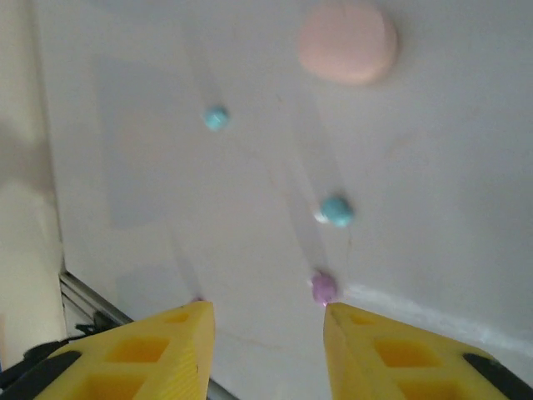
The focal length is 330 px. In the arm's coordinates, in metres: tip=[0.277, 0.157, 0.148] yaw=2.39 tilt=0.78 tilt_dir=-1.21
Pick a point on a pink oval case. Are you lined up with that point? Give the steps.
Pink oval case: pixel (347, 42)
Going straight down, the gripper lands at: (419, 232)
Gap right in the image ≈ -0.036 m
Gap up in the image ≈ 0.107 m
Image right, in the arm's axes = (cos(yaw), sin(yaw)) = (cos(2.39), sin(2.39)) = (-0.731, 0.683)
Image up, in the arm's axes = (-sin(yaw), cos(yaw)) = (-0.683, -0.731)
Move = gap right × image right + gap up × image up = -0.036 × (-0.731, 0.683) + 0.107 × (-0.683, -0.731) = (-0.047, -0.103) m
New position = tip + move = (0.277, 0.157) + (-0.047, -0.103) = (0.230, 0.054) m
Distance to move = √((-0.047)² + (-0.103)²) = 0.113 m
Lined up (within 0.02 m)? 0.113 ≥ 0.02, so no
